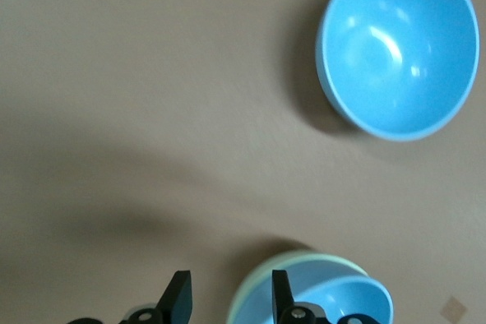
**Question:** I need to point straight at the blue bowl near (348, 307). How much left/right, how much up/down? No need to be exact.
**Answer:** Approximately 9 centimeters to the right and 7 centimeters down.

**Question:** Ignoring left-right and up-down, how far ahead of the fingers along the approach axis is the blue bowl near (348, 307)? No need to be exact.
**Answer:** 11 centimeters in the pointing direction.

